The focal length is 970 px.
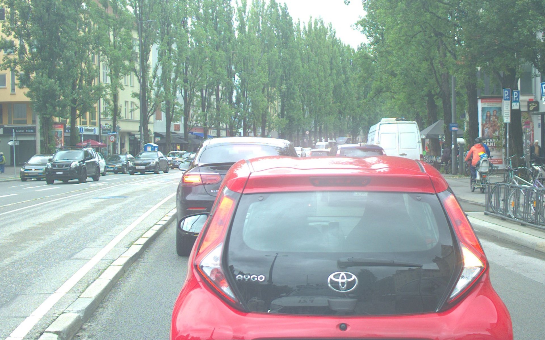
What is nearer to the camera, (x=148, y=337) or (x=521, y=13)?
(x=148, y=337)

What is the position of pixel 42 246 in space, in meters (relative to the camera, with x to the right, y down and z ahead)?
(-3.19, 1.12, 13.61)

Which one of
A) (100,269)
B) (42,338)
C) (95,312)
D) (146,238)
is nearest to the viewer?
(42,338)

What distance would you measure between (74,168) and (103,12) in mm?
36845

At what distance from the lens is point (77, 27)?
75308 millimetres

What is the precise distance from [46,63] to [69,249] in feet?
216

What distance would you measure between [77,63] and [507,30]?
164 feet

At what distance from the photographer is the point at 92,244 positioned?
13.9m

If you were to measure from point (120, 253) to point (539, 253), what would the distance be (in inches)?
241

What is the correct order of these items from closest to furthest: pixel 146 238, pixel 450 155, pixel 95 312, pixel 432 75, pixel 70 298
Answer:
pixel 95 312, pixel 70 298, pixel 146 238, pixel 432 75, pixel 450 155

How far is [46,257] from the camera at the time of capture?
40.4 feet

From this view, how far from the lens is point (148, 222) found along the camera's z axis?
57.7ft

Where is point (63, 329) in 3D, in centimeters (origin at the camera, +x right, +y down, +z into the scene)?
(-160, 125, 749)

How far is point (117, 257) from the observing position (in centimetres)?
1224

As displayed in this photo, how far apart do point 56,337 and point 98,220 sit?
36.9 feet

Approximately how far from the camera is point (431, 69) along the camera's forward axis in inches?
2162

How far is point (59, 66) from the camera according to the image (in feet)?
246

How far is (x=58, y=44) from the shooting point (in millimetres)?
75118

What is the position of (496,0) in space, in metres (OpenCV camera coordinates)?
(6.68, -4.89, 28.83)

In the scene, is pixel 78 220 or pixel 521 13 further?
pixel 521 13

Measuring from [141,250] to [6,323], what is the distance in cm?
531

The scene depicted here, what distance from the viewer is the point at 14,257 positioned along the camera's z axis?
12373 millimetres

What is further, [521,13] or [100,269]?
[521,13]
